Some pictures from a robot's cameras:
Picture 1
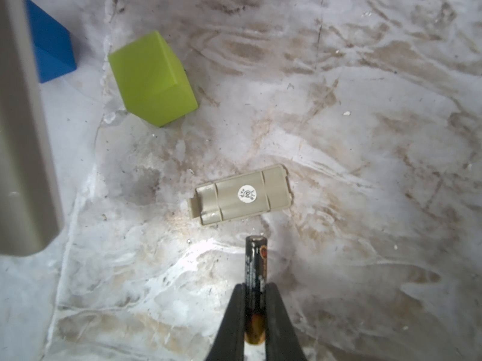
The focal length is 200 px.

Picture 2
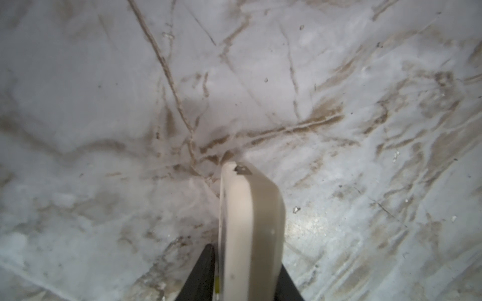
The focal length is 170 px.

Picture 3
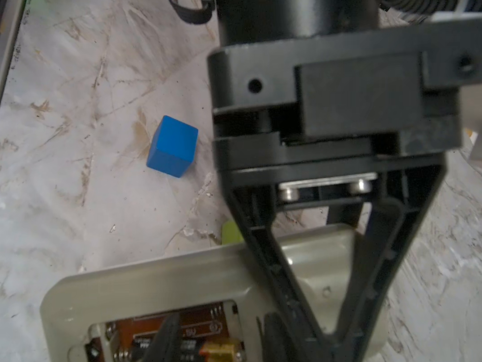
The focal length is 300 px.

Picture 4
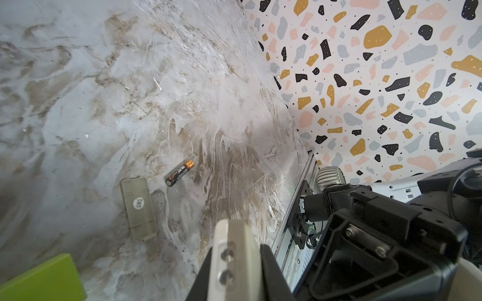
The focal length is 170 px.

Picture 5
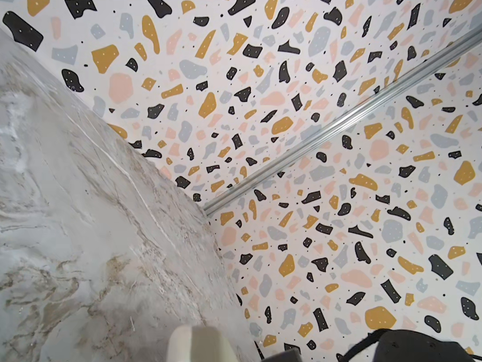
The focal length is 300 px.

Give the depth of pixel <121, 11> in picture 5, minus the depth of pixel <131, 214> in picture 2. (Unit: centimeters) 43.2cm
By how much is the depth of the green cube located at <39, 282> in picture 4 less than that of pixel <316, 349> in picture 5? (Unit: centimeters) 66.4cm
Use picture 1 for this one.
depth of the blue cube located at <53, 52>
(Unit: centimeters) ~13.5cm
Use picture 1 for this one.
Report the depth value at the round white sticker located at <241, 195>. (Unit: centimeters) ~12.2cm
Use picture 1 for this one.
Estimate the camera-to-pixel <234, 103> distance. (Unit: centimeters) ~12.8cm
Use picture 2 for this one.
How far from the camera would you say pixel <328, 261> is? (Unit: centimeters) ~10.5cm
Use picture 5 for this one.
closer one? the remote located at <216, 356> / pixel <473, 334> The remote located at <216, 356>
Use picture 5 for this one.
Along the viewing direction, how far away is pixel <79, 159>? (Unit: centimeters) ~42.8cm
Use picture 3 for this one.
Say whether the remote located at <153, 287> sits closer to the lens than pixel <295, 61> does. No
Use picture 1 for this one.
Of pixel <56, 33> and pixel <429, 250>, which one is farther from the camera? Pixel <56, 33>
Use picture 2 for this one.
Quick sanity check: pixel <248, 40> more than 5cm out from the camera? Yes
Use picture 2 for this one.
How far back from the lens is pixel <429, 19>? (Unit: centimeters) ~8.8cm
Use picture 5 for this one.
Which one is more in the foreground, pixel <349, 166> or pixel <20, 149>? Pixel <20, 149>
